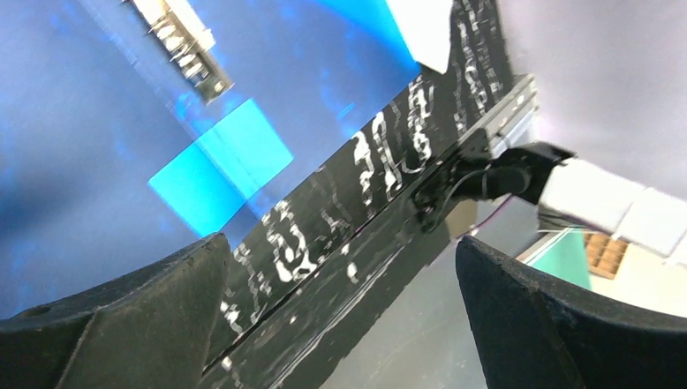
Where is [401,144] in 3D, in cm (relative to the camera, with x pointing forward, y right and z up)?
(48.7, 7.4, 6.4)

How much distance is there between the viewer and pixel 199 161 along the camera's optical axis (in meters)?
0.320

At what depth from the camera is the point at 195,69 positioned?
1.010 feet

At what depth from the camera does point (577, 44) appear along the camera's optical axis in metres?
0.611

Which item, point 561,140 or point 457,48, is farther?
point 561,140

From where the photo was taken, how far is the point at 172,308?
10.1 cm

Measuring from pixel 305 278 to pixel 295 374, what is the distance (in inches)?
4.10

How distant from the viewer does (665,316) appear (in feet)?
0.226

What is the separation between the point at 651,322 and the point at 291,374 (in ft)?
1.312

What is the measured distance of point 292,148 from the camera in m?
0.378

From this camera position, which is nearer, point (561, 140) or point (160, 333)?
point (160, 333)

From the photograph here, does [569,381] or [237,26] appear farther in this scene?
[237,26]

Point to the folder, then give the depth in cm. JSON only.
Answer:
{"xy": [86, 109], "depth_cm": 26.5}

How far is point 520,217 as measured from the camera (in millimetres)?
736

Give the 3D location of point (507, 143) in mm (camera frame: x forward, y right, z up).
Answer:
(669, 290, 91)

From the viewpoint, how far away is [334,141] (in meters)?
0.409

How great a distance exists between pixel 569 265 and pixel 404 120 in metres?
0.587

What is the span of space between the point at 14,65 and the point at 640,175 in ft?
2.780
